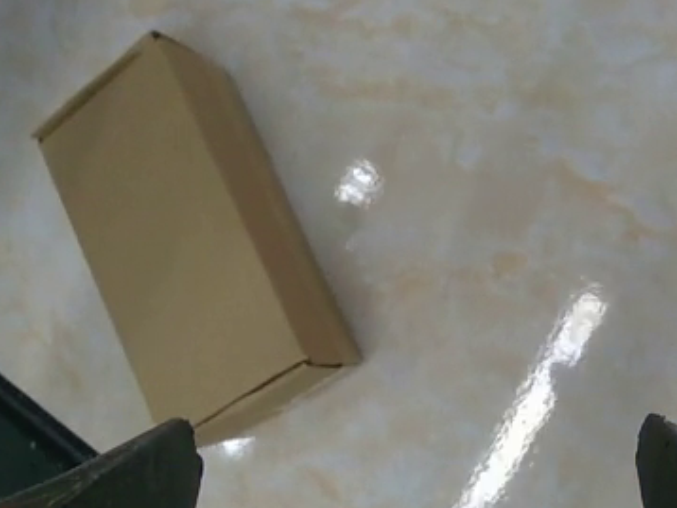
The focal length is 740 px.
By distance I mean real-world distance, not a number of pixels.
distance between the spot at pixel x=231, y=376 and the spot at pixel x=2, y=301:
210 millimeters
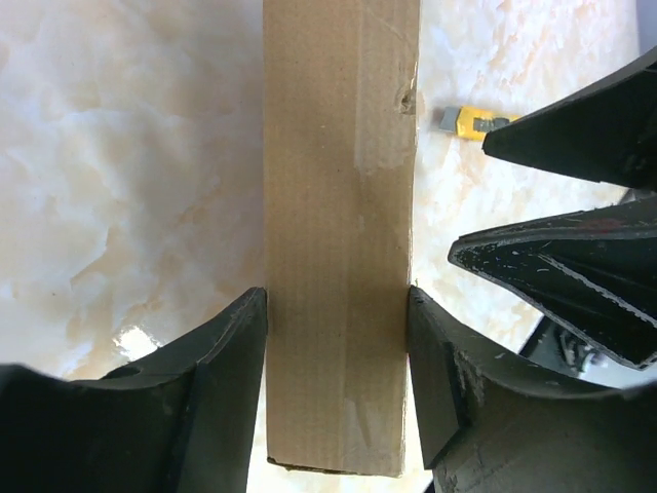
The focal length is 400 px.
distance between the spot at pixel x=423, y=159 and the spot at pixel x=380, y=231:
167 millimeters
